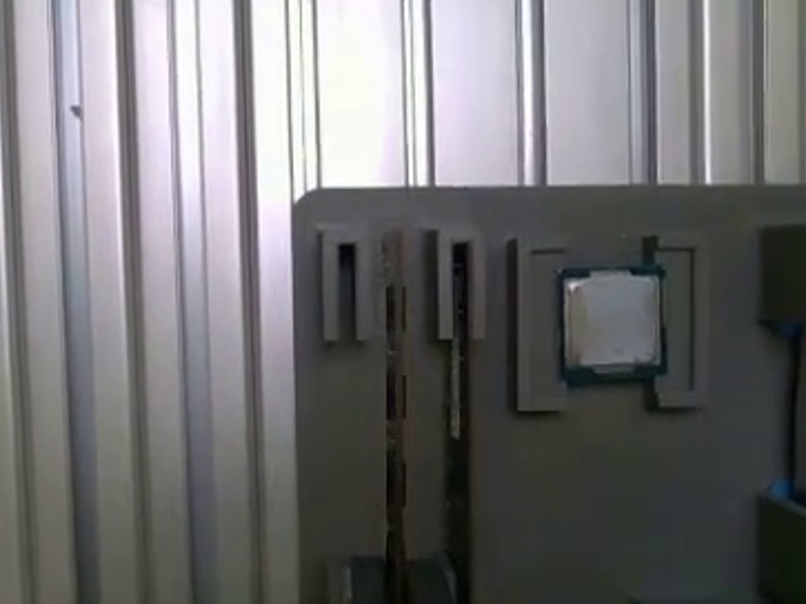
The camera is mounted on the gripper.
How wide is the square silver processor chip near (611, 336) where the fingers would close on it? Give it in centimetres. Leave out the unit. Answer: 3.3
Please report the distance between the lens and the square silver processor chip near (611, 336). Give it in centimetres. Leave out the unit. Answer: 28.4
